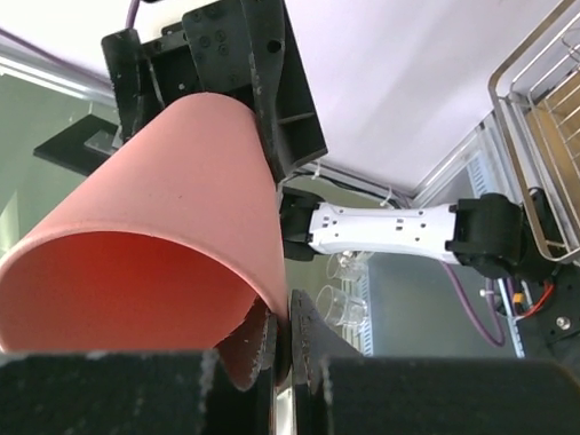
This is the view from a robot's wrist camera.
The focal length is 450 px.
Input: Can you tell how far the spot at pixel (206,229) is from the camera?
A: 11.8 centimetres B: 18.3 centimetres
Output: A
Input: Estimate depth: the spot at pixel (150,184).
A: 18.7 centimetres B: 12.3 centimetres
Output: B
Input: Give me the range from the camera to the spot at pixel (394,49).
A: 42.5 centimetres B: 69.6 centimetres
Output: B
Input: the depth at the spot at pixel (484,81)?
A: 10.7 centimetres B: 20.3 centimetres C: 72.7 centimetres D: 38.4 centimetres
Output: C
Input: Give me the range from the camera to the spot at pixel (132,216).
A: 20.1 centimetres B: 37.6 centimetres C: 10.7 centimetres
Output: C
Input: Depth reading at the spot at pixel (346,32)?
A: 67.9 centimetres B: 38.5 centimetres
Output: A
